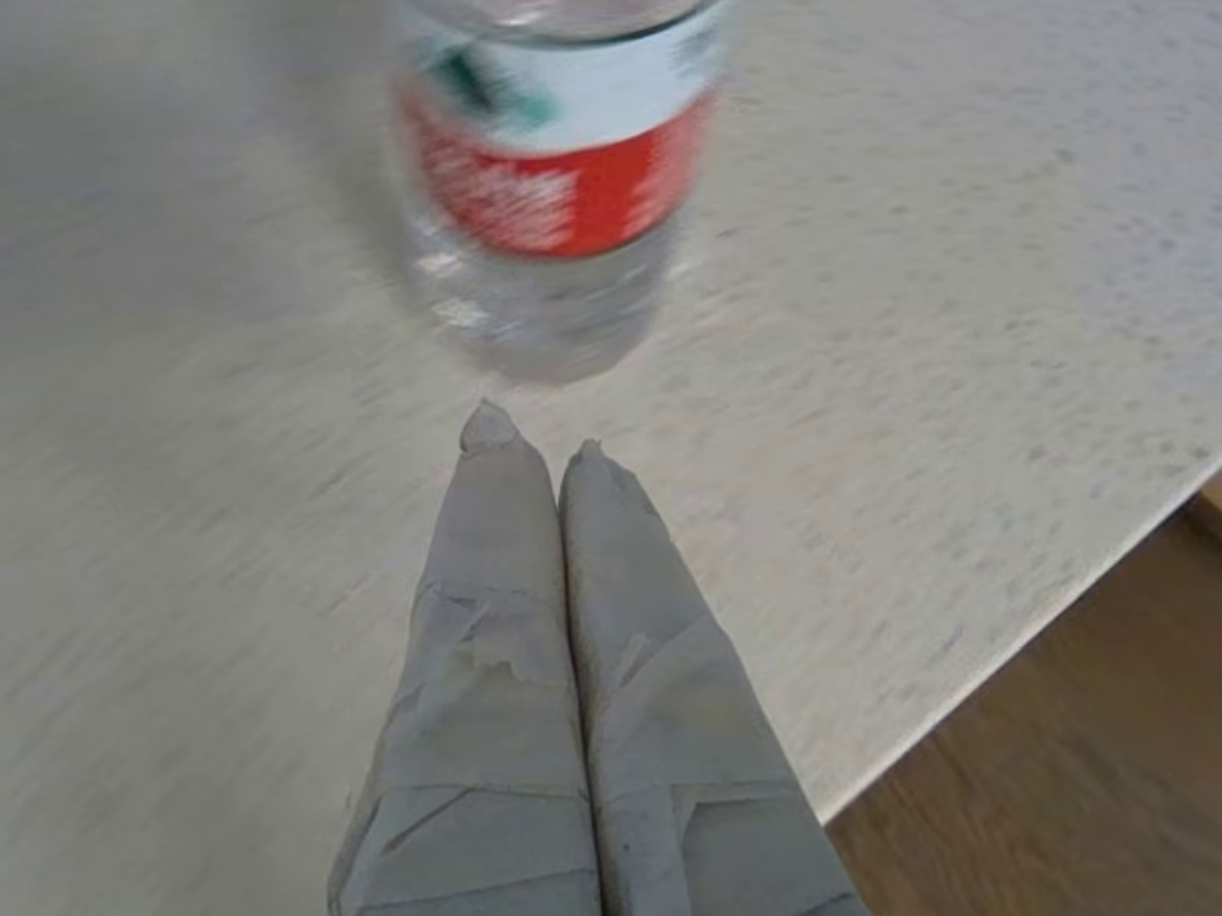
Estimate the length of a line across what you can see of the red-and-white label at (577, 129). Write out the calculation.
Physical size ≈ 5.6 cm
Endpoints: (404, 128), (703, 130)
Size in the image = √((703 − 404)² + (130 − 128)²) = 299 px
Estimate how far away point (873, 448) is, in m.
0.265
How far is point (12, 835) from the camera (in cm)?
23.6
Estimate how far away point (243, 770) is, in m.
0.240
